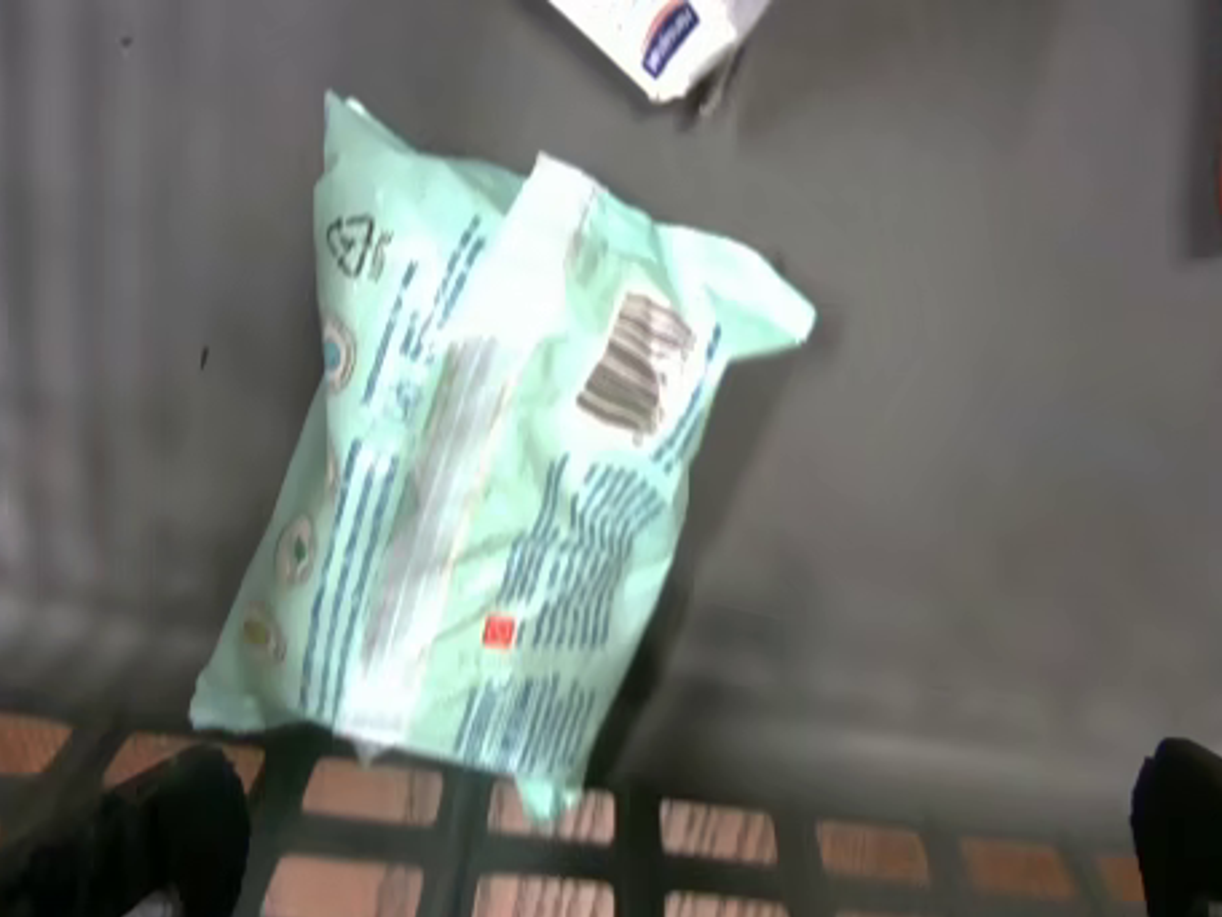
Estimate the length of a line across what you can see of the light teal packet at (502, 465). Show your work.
True span: about 10.6 cm
Opposite edges: (425, 755), (580, 172)
Span in the image = sqrt((580 - 425)^2 + (755 - 172)^2) = 603 px
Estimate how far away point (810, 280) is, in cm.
16.4
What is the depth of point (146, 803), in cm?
7.9
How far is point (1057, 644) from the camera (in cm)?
20.1
